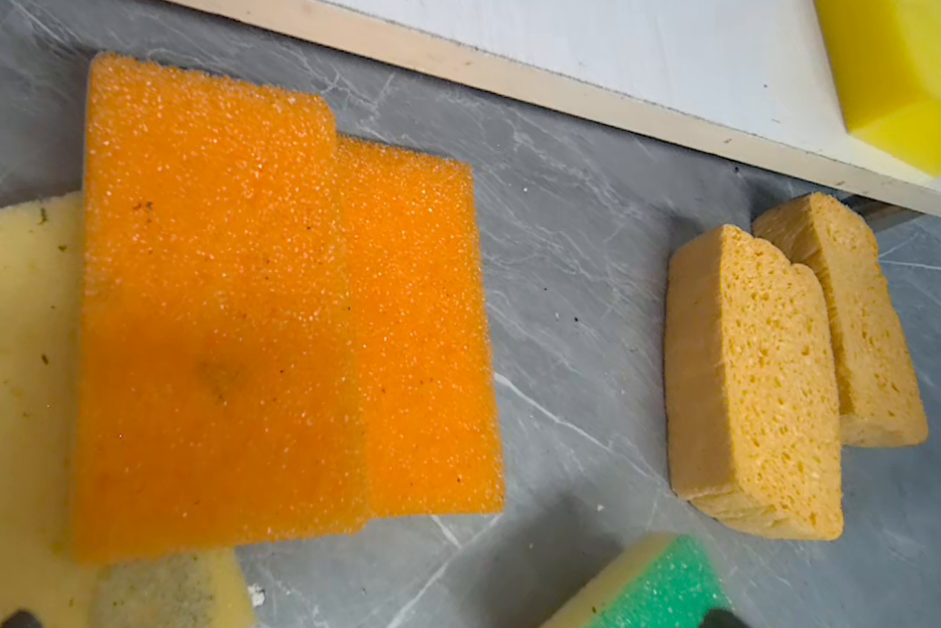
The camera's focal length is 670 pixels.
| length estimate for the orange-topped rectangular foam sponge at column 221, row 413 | 11.3 centimeters |
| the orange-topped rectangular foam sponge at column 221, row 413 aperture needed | 6.5 centimeters |
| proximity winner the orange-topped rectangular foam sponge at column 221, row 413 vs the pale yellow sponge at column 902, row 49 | The orange-topped rectangular foam sponge |
